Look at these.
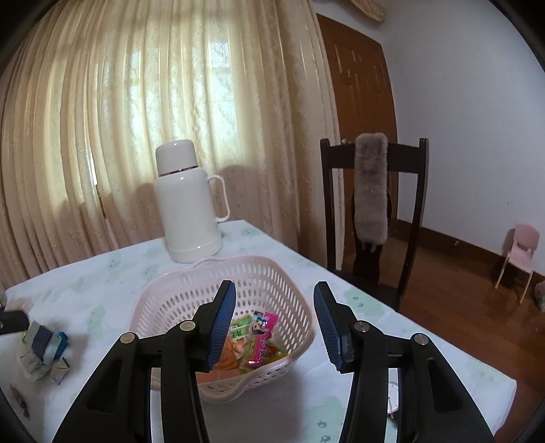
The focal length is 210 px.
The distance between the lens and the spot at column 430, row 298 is 110.3 centimetres.
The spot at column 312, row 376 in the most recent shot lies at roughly 15.8 centimetres from the camera.
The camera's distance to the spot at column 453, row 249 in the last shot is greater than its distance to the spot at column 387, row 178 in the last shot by 85.6 centimetres.
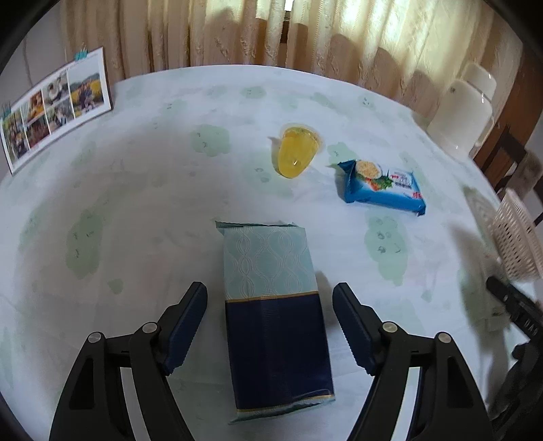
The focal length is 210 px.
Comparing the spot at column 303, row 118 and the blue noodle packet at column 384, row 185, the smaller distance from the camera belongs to the blue noodle packet at column 384, row 185.
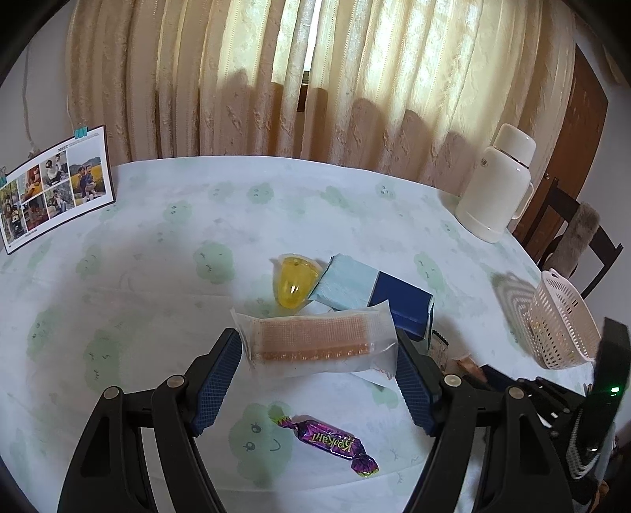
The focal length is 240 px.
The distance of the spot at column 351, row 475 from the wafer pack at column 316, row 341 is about 12.5 centimetres.
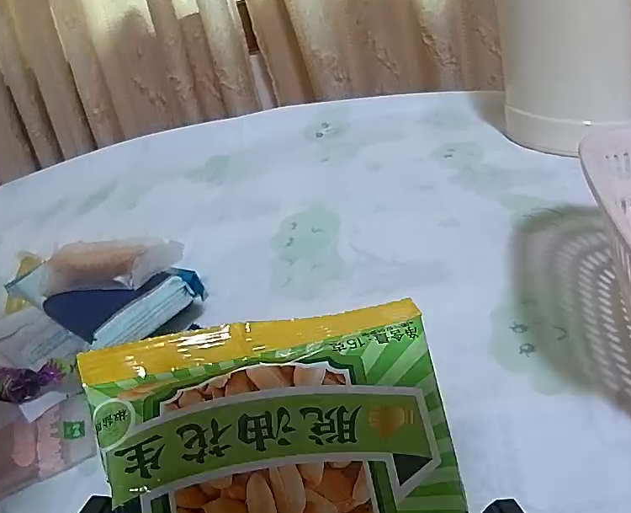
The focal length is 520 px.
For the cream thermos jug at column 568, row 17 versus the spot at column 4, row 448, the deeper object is the cream thermos jug at column 568, row 17.
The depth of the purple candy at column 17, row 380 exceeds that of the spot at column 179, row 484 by 11.7 centimetres.
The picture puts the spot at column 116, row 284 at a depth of 23.7 centimetres.
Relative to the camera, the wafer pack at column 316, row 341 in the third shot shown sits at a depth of 9.9 centimetres.
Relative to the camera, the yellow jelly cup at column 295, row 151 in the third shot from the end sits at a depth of 17.4 centimetres.
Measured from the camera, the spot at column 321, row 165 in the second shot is 20.2 centimetres away.
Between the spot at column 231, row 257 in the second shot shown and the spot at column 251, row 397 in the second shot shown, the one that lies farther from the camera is the spot at column 231, row 257 in the second shot shown.
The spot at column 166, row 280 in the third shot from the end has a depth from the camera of 12.0 centimetres.
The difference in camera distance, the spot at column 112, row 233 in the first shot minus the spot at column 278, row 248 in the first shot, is 36.1 centimetres.
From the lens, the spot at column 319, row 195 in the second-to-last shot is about 39.3 centimetres away.
